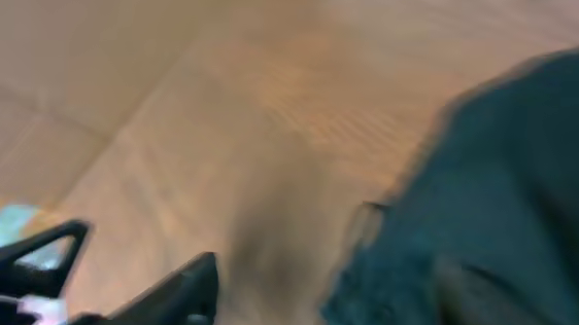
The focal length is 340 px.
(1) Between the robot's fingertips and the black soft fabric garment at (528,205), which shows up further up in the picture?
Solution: The black soft fabric garment at (528,205).
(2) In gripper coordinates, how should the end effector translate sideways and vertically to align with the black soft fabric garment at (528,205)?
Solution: Right by 13.1 cm, then down by 4.8 cm.
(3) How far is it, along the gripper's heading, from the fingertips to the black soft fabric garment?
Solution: 11.5 cm.
